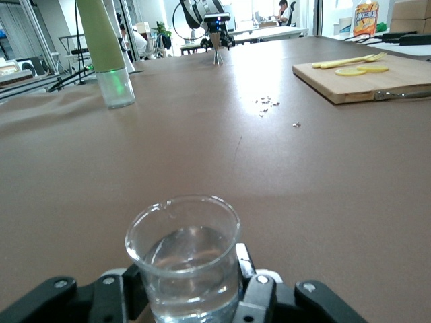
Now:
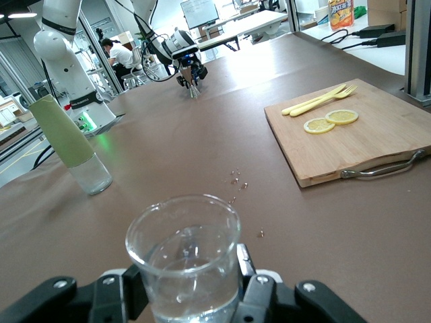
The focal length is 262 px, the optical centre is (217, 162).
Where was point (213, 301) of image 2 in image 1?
moved
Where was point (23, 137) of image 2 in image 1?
[31, 82]
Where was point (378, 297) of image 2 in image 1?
[420, 153]
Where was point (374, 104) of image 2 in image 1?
[404, 64]
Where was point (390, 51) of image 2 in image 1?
[413, 47]
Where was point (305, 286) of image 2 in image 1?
on the gripper
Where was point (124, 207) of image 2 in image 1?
[148, 114]
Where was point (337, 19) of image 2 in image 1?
[361, 27]
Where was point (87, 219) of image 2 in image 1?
[109, 119]
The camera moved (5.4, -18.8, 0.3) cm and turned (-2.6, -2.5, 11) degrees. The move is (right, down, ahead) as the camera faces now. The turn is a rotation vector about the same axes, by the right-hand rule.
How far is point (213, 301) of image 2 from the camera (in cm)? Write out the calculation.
Same point in image 1: it moved, so can't triangulate
Depth ≈ 12.2 cm
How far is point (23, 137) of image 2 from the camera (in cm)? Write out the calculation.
Same point in image 1: (31, 82)
Lens distortion: small
With the camera's turn undone = (31, 82) rotated by (2.6, 2.5, -11) degrees = (33, 107)
Disparity in y = 107 − 137 = -30 px
Pixels from centre = 107 − 162 = -55 px
Depth = (focal length × move down − pixels from centre × move ahead) / disparity = (262 × (-18.8) − (-55) × 0.3) / (-30) = (-4925.6 − (-16.5)) / (-30) = -4909.1 / (-30) = 163.6 cm
